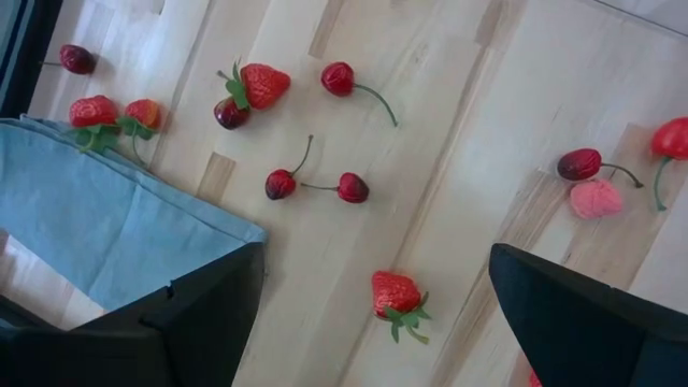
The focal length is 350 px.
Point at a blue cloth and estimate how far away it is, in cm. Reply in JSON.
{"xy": [123, 232], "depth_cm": 28.3}
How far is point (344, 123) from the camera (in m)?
0.255
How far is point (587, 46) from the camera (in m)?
0.223
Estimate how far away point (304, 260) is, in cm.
26.3
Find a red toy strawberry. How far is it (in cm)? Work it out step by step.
Position in the image: (398, 301)
Endpoints: (373, 307), (421, 307)
Size in the image = 421 - 373 = 48 px
Physical size ≈ 3.2 cm
Distance from the camera = focal length * physical size / size in the image = 350 * 3.2 / 48 = 23.3 cm
